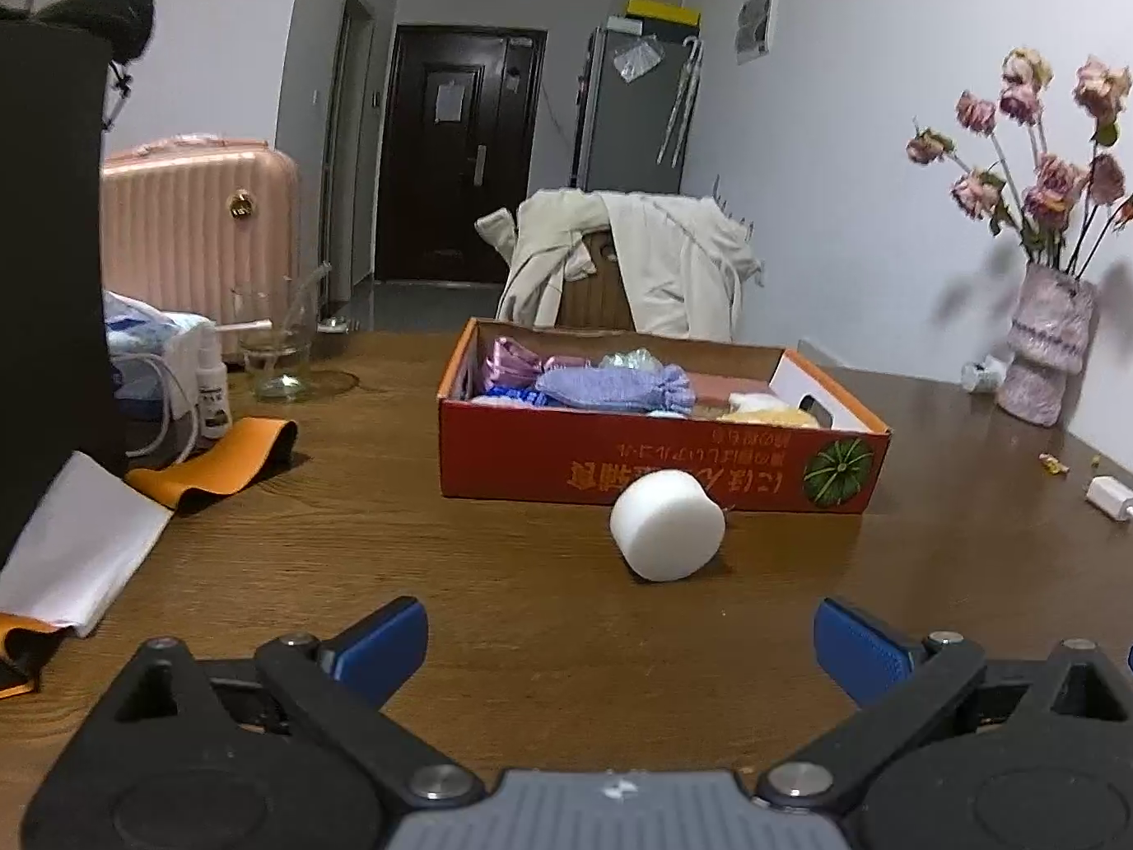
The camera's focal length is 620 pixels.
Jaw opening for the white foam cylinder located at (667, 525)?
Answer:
Just about 5.8 centimetres.
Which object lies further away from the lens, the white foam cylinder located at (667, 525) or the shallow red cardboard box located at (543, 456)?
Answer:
The shallow red cardboard box, by depth.
